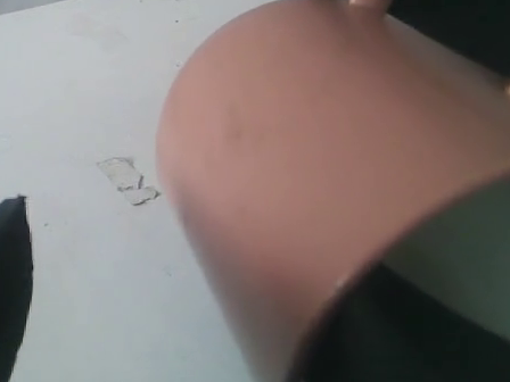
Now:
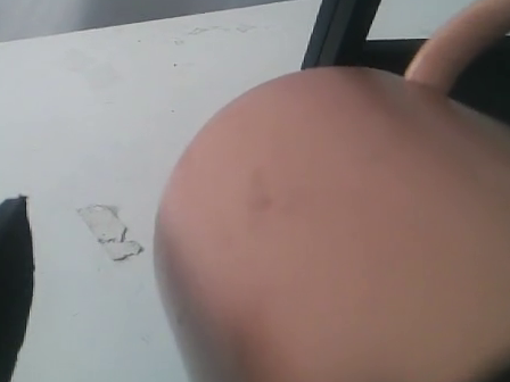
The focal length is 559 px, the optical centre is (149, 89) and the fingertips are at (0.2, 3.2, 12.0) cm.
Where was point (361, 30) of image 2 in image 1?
out of view
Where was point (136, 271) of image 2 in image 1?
[154, 213]
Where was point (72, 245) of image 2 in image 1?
[94, 195]
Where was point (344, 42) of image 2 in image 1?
out of view
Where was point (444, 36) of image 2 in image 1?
out of view
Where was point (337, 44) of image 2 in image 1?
out of view
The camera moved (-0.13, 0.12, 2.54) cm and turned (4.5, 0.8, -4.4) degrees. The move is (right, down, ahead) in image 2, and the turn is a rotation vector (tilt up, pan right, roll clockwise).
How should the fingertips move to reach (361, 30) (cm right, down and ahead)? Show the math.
Match in image 1: out of view, so can't triangulate
Depth ≈ 21.2 cm
Right of the camera = (x - centre x) · depth / focal length = (361 - 149) · 21.2 / 559 = 8.0 cm
Down from the camera = (y - centre y) · depth / focal length = (30 - 89) · 21.2 / 559 = -2.2 cm
Offset = (right, down, depth) - fingertips = (8.0, -2.2, 21.2) - (0.2, 3.2, 12.0) = (7.8, -5.4, 9.2) cm
Would the fingertips close on that exact spot? no
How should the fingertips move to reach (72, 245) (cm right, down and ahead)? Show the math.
Match in image 1: (94, 195)
Lens distortion: small, but the shift is too small to rely on once the turn is undone
Depth ≈ 36.7 cm
Right of the camera ≈ -5.0 cm
Down from the camera ≈ 10.1 cm
Offset = (right, down, depth) - fingertips = (-5.0, 10.1, 36.7) - (0.2, 3.2, 12.0) = (-5.2, 6.9, 24.7) cm
Would the fingertips close on that exact spot? no
